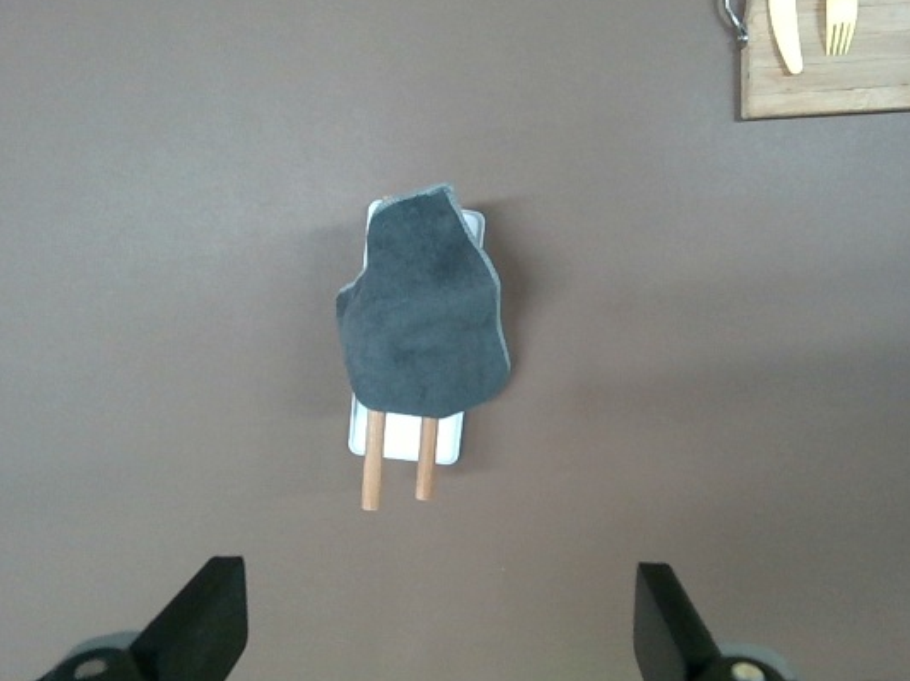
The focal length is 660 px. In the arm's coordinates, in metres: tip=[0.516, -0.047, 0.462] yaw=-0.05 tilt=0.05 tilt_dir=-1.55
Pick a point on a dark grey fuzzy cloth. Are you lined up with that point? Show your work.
Dark grey fuzzy cloth: at (419, 316)
Where the gripper would land: (468, 372)
Error right in the picture ≈ -0.034 m
Error up in the picture ≈ 0.044 m
Picture right, in the arm's axes = (cos(yaw), sin(yaw)) = (cos(-0.05), sin(-0.05)) = (0.999, -0.050)
Picture up, in the arm's axes = (-sin(yaw), cos(yaw)) = (0.050, 0.999)
Move = error right · picture right + error up · picture up = -0.034 · (0.999, -0.050) + 0.044 · (0.050, 0.999) = (-0.032, 0.046) m
Goal = tip + move = (0.516, -0.047) + (-0.032, 0.046) = (0.484, -0.001) m
Length of the move = √((-0.032)² + 0.046²) = 0.056 m
Lined up (within 0.02 m)? 0.056 ≥ 0.02, so no
